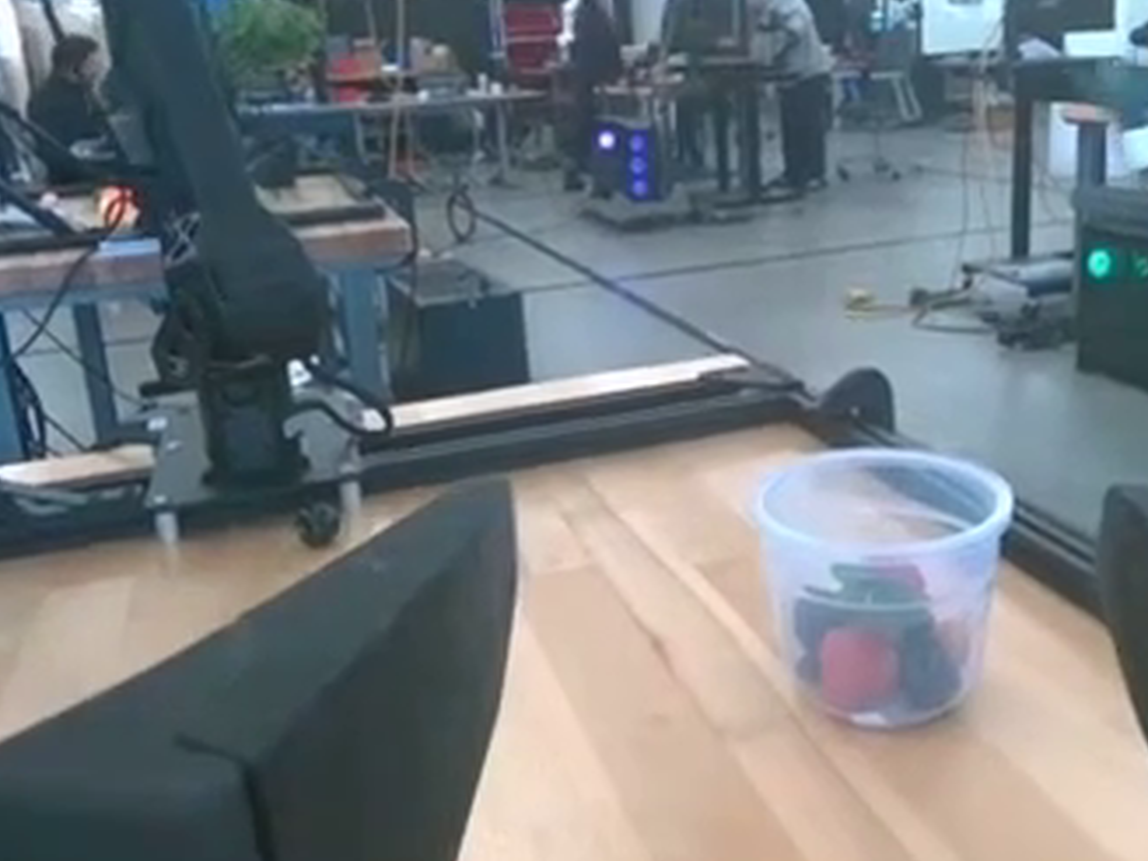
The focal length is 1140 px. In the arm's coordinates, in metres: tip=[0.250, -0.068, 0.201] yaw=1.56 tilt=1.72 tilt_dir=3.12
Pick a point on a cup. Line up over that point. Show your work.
Cup: at (887, 582)
Spot straight below the gripper: below the image
Offset right in the image ≈ 0.051 m
Offset up in the image ≈ 0.289 m
Image right, in the arm's axes = (cos(yaw), sin(yaw)) = (cos(1.56), sin(1.56)) = (0.011, 1.000)
Image up, in the arm's axes = (-sin(yaw), cos(yaw)) = (-1.000, 0.011)
Move = offset right · image right + offset up · image up = 0.051 · (0.011, 1.000) + 0.289 · (-1.000, 0.011) = (-0.288, 0.054) m
Goal = tip + move = (0.250, -0.068) + (-0.288, 0.054) = (-0.038, -0.014) m
Distance to move = √((-0.288)² + 0.054²) = 0.293 m
Lined up to begin with (within 0.02 m)? 0.293 ≥ 0.02, so no
